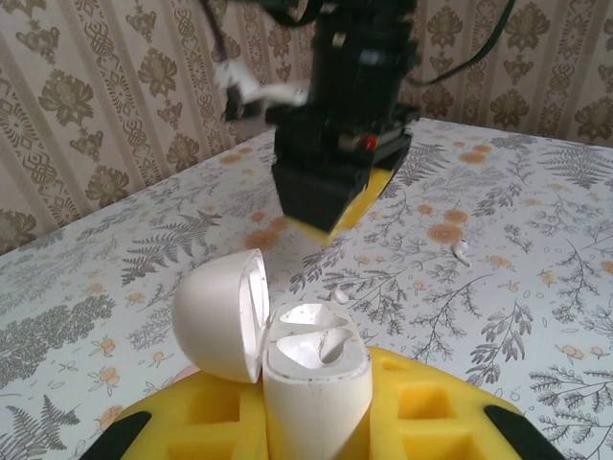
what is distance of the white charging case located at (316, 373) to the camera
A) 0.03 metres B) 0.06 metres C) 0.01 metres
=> B
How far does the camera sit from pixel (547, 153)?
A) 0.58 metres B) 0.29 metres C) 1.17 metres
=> A
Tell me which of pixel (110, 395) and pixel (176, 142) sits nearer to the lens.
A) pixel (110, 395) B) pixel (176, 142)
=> A
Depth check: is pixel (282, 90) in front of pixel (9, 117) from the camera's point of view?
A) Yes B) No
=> A
